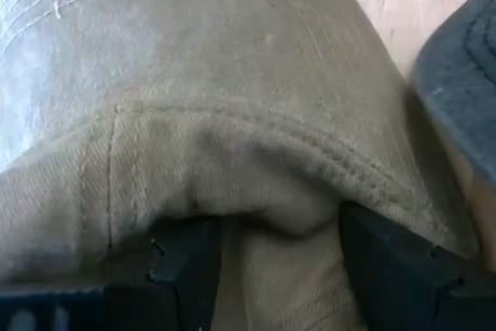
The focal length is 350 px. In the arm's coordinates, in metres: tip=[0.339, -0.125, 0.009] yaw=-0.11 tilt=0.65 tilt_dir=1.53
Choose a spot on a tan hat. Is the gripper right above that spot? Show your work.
Tan hat: at (197, 88)
Spot straight below the gripper: (286, 216)
Error right in the picture: about -0.023 m
Error up in the picture: about 0.028 m
Picture right, in the arm's axes = (cos(yaw), sin(yaw)) = (cos(-0.11), sin(-0.11)) = (0.994, -0.110)
Picture up, in the arm's axes = (-sin(yaw), cos(yaw)) = (0.110, 0.994)
Move = error right * picture right + error up * picture up = -0.023 * (0.994, -0.110) + 0.028 * (0.110, 0.994) = (-0.020, 0.030) m
New position = tip + move = (0.339, -0.125) + (-0.020, 0.030) = (0.319, -0.095) m
Length of the move = sqrt((-0.020)^2 + 0.030^2) = 0.036 m
Lined up (within 0.02 m)? 0.036 >= 0.02, so no
